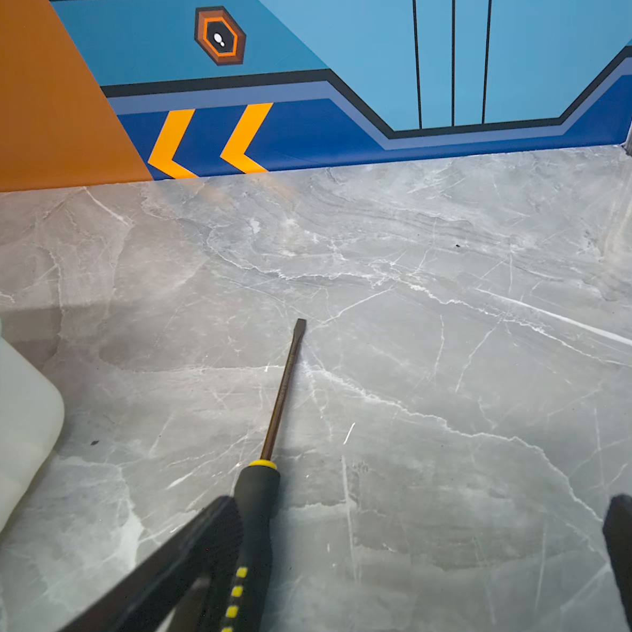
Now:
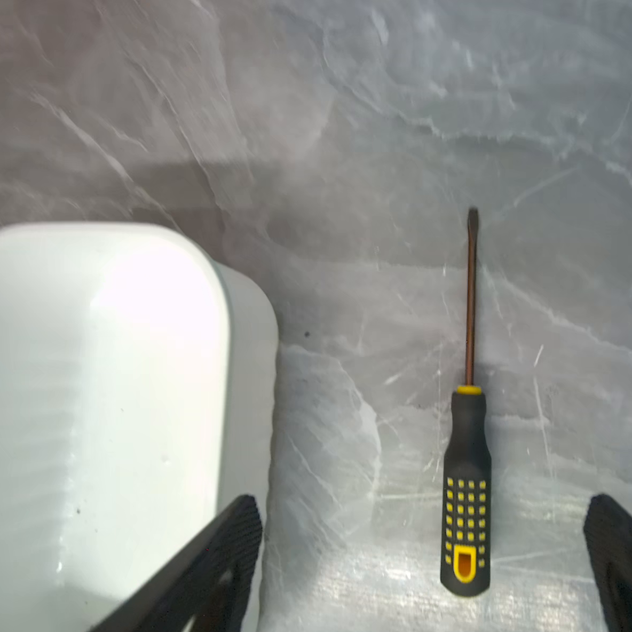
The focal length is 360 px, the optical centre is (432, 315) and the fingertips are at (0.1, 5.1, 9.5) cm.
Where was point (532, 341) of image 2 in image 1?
[344, 420]
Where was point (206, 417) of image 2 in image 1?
out of view
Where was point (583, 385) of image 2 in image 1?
[393, 457]
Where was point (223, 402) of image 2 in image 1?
out of view
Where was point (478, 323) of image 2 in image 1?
[288, 408]
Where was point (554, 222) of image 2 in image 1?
[369, 324]
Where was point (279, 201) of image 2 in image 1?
[125, 328]
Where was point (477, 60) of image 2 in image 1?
[320, 238]
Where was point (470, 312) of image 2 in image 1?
[283, 398]
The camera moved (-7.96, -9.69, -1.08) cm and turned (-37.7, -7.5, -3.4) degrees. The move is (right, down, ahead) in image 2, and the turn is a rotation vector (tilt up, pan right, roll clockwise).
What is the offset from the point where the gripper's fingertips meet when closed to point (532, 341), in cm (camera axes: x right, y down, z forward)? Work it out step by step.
In image 1: (344, 420)
Lens distortion: small
Corrected for the turn = (344, 420) rotated by (37.7, 7.5, 3.4) degrees = (393, 170)
Disparity in y = 170 − 341 = -171 px
Pixels from centre = 170 − 315 = -145 px
Depth = (focal length × move down − pixels from centre × move ahead) ÷ disparity = (360 × (-9.69) − (-145) × (-1.08)) ÷ (-171) = (-3488.4 − 156.6) ÷ (-171) = -3645 ÷ (-171) = 21.3 cm
Right of the camera = (x − centre x) × depth ÷ focal length = (532 − 432) × 21.3 ÷ 360 = 5.9 cm
Down from the camera = (y − centre y) × depth ÷ focal length = (341 − 315) × 21.3 ÷ 360 = 1.5 cm
From the fingertips = (right, down, depth) − fingertips = (5.9, 1.5, 21.3) − (0.1, 5.1, 9.5) = (5.8, -3.6, 11.8) cm
If I closed now, would that point be between the fingertips? no
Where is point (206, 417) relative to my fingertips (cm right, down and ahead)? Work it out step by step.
In image 1: out of view, so can't triangulate
Depth ≈ 23.0 cm
Right of the camera ≈ -14.5 cm
Down from the camera ≈ 6.1 cm
From the fingertips = (right, down, depth) − fingertips = (-14.5, 6.1, 23.0) − (0.1, 5.1, 9.5) = (-14.6, 1.0, 13.5) cm
If I closed now, would that point be between the fingertips? no
